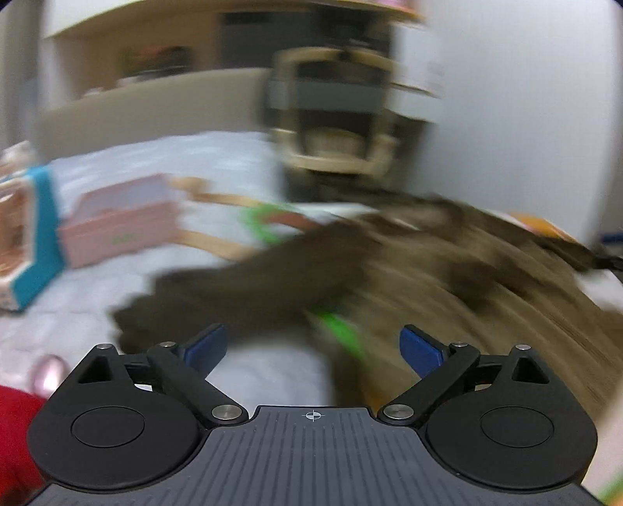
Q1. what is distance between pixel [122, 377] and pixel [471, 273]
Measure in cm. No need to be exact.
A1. 33cm

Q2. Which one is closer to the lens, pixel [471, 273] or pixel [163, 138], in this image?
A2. Pixel [471, 273]

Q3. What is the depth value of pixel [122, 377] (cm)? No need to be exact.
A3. 7cm

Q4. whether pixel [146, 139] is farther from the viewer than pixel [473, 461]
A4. Yes

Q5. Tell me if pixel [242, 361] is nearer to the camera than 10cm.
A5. No

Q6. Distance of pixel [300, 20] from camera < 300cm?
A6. Yes

